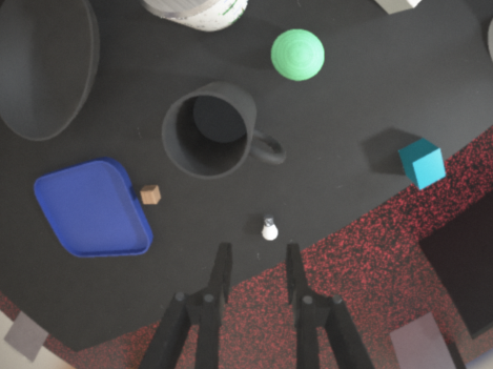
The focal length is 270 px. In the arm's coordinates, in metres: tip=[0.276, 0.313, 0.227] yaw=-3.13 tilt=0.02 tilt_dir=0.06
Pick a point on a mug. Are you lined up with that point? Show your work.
Mug: pixel (216, 131)
Where the gripper would land: (263, 161)
Offset right in the image ≈ -0.053 m
Offset up in the image ≈ 0.037 m
Image right, in the arm's axes = (cos(yaw), sin(yaw)) = (cos(-3.13), sin(-3.13)) = (-1.000, -0.012)
Image up, in the arm's axes = (-sin(yaw), cos(yaw)) = (0.012, -1.000)
Move = offset right × image right + offset up × image up = -0.053 × (-1.000, -0.012) + 0.037 × (0.012, -1.000) = (0.053, -0.036) m
Target = tip + move = (0.276, 0.313) + (0.053, -0.036) = (0.329, 0.277) m
Distance to move = √(0.053² + (-0.036)²) = 0.064 m
Lined up (within 0.02 m)? 0.064 ≥ 0.02, so no
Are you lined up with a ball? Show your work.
Ball: pixel (298, 55)
Where the gripper would land: (263, 161)
Offset right in the image ≈ 0.028 m
Offset up in the image ≈ 0.122 m
Image right, in the arm's axes = (cos(yaw), sin(yaw)) = (cos(-3.13), sin(-3.13)) = (-1.000, -0.012)
Image up, in the arm's axes = (-sin(yaw), cos(yaw)) = (0.012, -1.000)
Move = offset right × image right + offset up × image up = 0.028 × (-1.000, -0.012) + 0.122 × (0.012, -1.000) = (-0.027, -0.122) m
Target = tip + move = (0.276, 0.313) + (-0.027, -0.122) = (0.249, 0.191) m
Distance to move = √((-0.027)² + (-0.122)²) = 0.125 m
Lined up (within 0.02 m)? 0.125 ≥ 0.02, so no
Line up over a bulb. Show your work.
Bulb: pixel (269, 227)
Where the gripper would land: (263, 161)
Offset right in the image ≈ 0.011 m
Offset up in the image ≈ -0.082 m
Image right, in the arm's axes = (cos(yaw), sin(yaw)) = (cos(-3.13), sin(-3.13)) = (-1.000, -0.012)
Image up, in the arm's axes = (-sin(yaw), cos(yaw)) = (0.012, -1.000)
Move = offset right × image right + offset up × image up = 0.011 × (-1.000, -0.012) + (-0.082) × (0.012, -1.000) = (-0.012, 0.082) m
Target = tip + move = (0.276, 0.313) + (-0.012, 0.082) = (0.264, 0.395) m
Distance to move = √((-0.012)² + 0.082²) = 0.083 m
Lined up already (within 0.02 m)? 0.083 ≥ 0.02, so no
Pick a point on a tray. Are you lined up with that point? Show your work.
Tray: pixel (94, 209)
Where the gripper would land: (263, 161)
Offset right in the image ≈ -0.250 m
Offset up in the image ≈ -0.077 m
Image right, in the arm's axes = (cos(yaw), sin(yaw)) = (cos(-3.13), sin(-3.13)) = (-1.000, -0.012)
Image up, in the arm's axes = (-sin(yaw), cos(yaw)) = (0.012, -1.000)
Move = offset right × image right + offset up × image up = -0.250 × (-1.000, -0.012) + (-0.077) × (0.012, -1.000) = (0.249, 0.080) m
Target = tip + move = (0.276, 0.313) + (0.249, 0.080) = (0.525, 0.393) m
Distance to move = √(0.249² + 0.080²) = 0.262 m
Lined up (within 0.02 m)? 0.262 ≥ 0.02, so no
